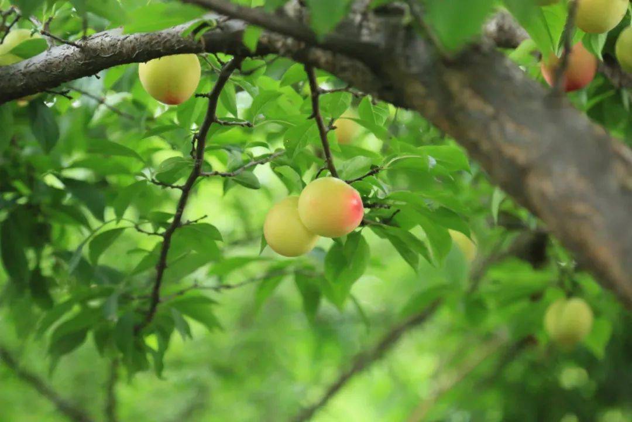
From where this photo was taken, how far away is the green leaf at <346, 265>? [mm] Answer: 727 millimeters.
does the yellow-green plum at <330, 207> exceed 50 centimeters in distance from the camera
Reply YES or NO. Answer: YES
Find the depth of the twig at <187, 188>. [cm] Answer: About 67.8 centimeters.
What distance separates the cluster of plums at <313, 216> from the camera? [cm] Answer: It's about 63.6 centimeters away.
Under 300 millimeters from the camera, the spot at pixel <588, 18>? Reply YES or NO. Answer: NO
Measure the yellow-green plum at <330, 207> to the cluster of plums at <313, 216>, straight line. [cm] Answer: Somewhere around 1.6 centimeters.
